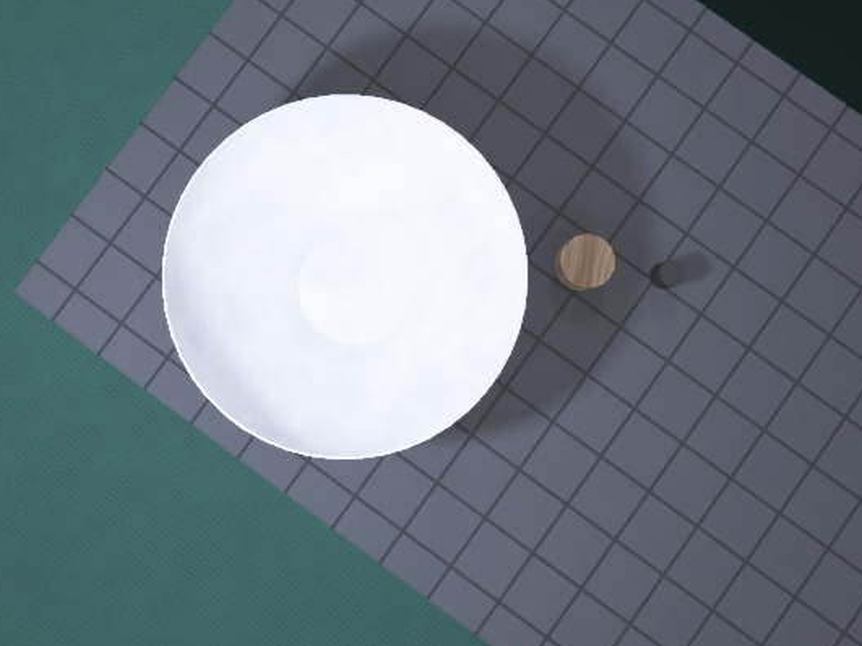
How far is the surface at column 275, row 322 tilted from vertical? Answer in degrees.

40°.

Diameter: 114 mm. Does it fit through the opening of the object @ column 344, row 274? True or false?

True.

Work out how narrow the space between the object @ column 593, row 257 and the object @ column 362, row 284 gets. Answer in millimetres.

77 mm.

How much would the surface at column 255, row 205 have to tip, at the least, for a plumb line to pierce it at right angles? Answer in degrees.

57°.

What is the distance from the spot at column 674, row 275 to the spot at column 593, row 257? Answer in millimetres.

67 mm.

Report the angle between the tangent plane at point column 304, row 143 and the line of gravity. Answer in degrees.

26°.

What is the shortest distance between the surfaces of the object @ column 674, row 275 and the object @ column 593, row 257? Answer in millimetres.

36 mm.

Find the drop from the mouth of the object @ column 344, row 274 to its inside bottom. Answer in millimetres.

134 mm.

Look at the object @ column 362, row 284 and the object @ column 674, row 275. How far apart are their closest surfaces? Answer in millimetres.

146 mm.

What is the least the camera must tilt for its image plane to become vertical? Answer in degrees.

88°.

